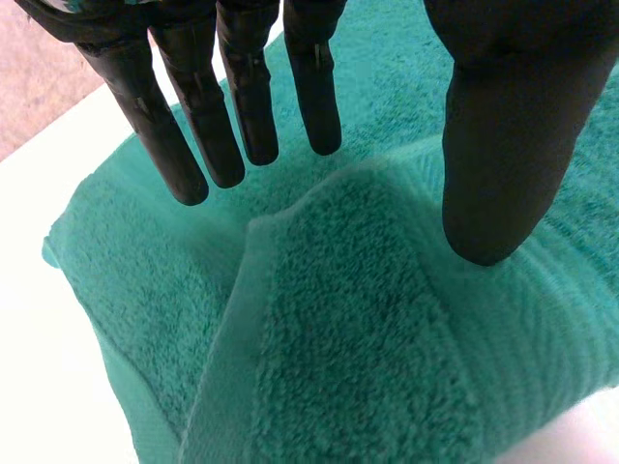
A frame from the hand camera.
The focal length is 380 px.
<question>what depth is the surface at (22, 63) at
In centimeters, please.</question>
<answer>about 45.9 centimeters</answer>
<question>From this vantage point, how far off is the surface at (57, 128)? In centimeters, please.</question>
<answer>about 47.7 centimeters</answer>
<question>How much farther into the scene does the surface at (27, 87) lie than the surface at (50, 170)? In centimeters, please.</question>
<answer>about 6.7 centimeters</answer>
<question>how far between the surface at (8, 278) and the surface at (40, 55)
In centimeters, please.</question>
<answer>about 32.4 centimeters</answer>
